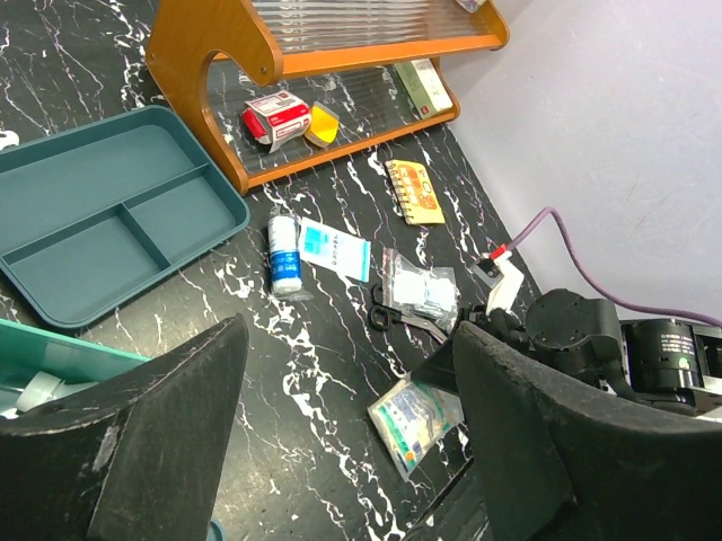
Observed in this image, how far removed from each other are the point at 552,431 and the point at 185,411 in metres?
0.075

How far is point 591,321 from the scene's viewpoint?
352mm

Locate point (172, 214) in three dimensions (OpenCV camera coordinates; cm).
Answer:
(-18.4, -6.0, 44.8)

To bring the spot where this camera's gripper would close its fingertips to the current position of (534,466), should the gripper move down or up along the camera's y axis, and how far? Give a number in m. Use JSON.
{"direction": "down", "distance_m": 0.017}

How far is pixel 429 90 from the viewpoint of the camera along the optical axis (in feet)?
2.440

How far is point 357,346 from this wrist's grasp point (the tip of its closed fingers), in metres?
0.382

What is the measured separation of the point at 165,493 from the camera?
0.088 meters

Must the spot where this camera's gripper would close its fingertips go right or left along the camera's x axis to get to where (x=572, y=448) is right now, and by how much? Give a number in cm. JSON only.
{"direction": "right", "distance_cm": 3.6}

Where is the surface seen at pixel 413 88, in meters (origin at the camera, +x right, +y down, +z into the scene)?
(0.103, -0.316, 0.754)

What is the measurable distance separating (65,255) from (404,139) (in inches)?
20.51

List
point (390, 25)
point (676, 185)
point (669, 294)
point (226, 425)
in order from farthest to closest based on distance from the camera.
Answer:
point (669, 294), point (676, 185), point (390, 25), point (226, 425)

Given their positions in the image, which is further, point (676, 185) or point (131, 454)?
point (676, 185)

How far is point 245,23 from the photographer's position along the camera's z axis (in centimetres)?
36.8

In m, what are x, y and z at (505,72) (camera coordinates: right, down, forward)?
(0.262, -0.344, 0.752)

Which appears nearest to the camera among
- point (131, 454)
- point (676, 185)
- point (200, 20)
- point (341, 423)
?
point (131, 454)

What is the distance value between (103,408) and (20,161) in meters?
0.407

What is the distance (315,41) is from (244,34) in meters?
0.079

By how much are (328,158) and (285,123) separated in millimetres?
70

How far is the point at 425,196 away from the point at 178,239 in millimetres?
386

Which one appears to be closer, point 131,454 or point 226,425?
point 131,454

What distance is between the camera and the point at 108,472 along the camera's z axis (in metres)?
0.068

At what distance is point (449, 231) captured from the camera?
70.8 centimetres

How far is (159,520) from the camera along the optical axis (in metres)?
0.086

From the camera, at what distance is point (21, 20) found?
0.430 meters

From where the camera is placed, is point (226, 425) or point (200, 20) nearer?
point (226, 425)

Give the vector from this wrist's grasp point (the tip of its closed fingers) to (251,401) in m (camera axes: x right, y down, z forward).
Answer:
(-0.097, 0.106, 0.280)

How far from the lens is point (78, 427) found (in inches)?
2.43
